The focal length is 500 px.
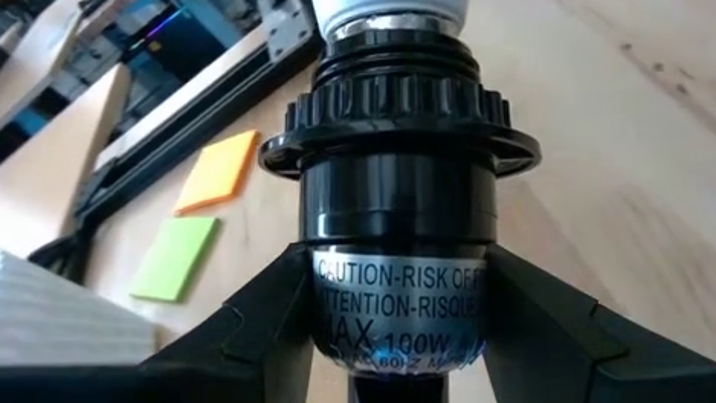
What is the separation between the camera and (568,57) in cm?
30.3

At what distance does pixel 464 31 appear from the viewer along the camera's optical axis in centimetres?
37.9

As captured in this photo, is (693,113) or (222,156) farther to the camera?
(222,156)

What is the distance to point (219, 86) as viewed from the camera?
1.790 feet

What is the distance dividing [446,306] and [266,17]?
1.796 feet

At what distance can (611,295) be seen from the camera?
21.3 cm

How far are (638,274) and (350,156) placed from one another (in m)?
0.179

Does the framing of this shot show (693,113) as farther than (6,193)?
No

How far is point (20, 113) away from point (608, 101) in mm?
2245

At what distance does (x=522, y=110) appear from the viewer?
300mm

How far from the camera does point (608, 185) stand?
24.1 cm

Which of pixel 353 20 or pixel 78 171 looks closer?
pixel 353 20

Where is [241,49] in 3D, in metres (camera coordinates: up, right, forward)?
(0.190, -0.145, 0.608)

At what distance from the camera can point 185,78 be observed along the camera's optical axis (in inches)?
91.15

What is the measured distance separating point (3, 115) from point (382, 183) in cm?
224.2

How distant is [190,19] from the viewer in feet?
6.673

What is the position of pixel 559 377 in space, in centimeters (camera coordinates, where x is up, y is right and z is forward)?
(-2.4, 2.7, 6.8)

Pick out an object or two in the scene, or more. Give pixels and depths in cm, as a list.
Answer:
- black socket [399, 206]: 8.2 cm
